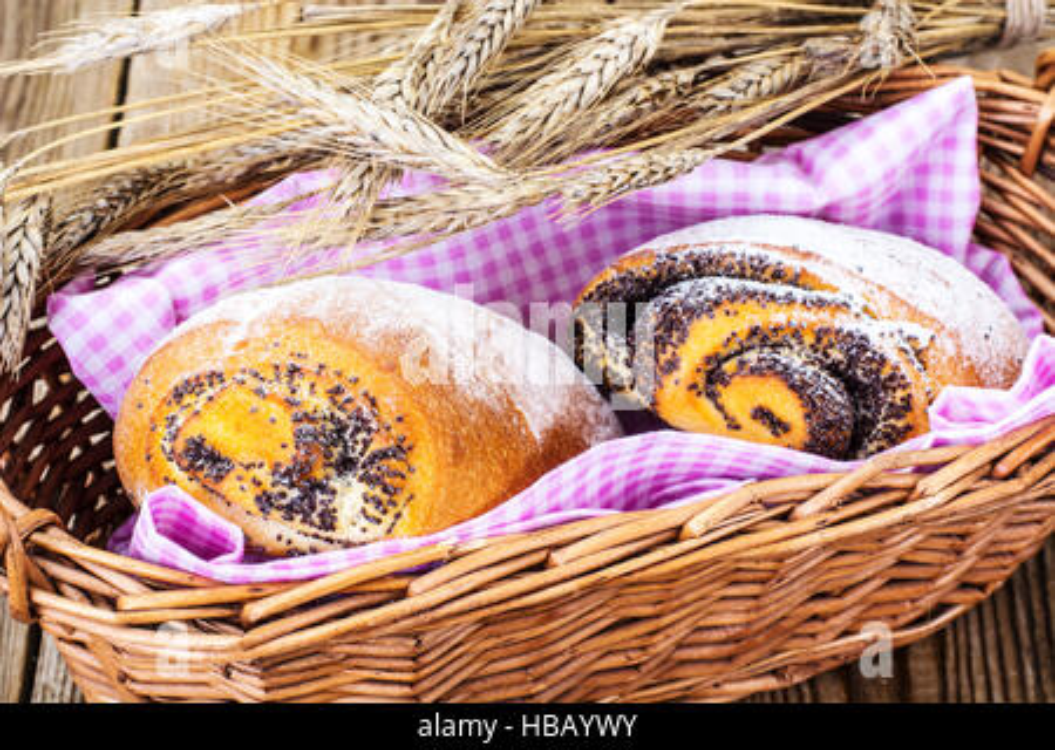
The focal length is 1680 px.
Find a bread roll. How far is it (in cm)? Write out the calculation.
Location: (350, 413)
Edges: (120, 418), (608, 408)
Span in pixels = √((608 - 120)² + (418 - 408)²) = 488 px
Physical span ≈ 12.5 cm
Distance = focal length × physical span / span in pixels = 1680 × 12.5 / 488 = 43.0 cm
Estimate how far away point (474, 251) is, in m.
0.502
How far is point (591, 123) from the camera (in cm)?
45.1
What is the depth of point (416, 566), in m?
0.378
